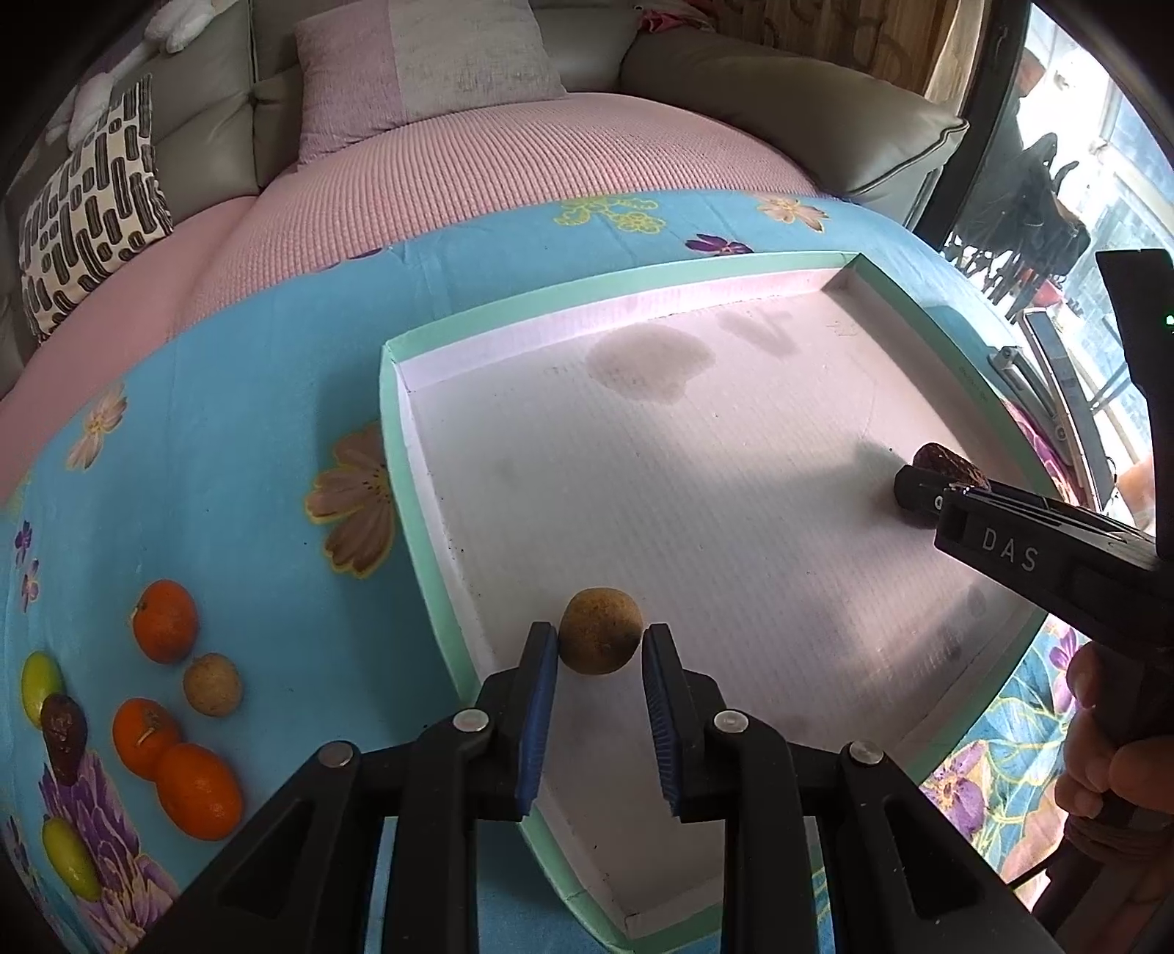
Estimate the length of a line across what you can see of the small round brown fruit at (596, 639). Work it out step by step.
Actual size: about 2.6 cm
Edge pixels: (585, 674), (614, 589)
Size in pixels = sqrt((614 - 585)^2 + (674 - 589)^2) = 90 px
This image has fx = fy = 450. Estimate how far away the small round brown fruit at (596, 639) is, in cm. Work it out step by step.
Depth = focal length * actual size / size in pixels = 450 * 2.6 / 90 = 13.0 cm
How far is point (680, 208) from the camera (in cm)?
28.0
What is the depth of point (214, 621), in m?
0.14
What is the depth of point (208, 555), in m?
0.15
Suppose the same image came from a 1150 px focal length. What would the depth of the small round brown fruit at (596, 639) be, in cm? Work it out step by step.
Depth = focal length * actual size / size in pixels = 1150 * 2.6 / 90 = 33.2 cm
